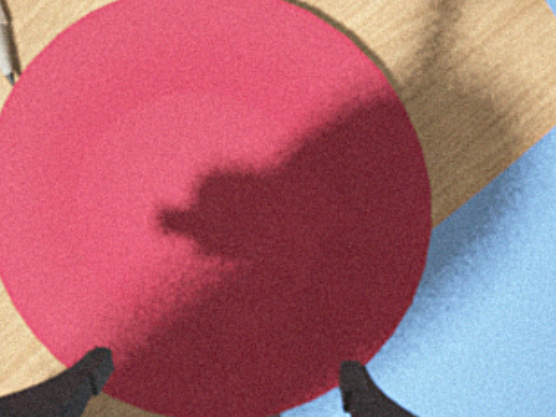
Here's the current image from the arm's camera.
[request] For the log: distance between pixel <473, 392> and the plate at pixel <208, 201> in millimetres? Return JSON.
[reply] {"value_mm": 218}
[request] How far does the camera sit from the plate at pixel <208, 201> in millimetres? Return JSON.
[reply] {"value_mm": 238}
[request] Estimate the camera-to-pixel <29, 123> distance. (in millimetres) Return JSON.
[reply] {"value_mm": 213}
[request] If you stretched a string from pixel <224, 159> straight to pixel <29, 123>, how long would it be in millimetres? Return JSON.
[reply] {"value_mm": 105}
